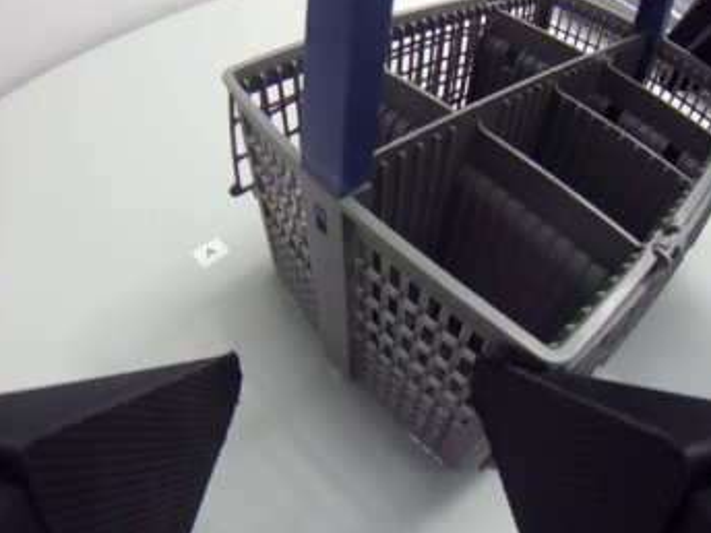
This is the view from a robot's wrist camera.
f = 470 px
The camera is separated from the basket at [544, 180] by 144 mm.
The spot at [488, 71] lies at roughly 238 mm from the camera.
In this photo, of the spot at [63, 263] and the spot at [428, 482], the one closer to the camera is the spot at [428, 482].
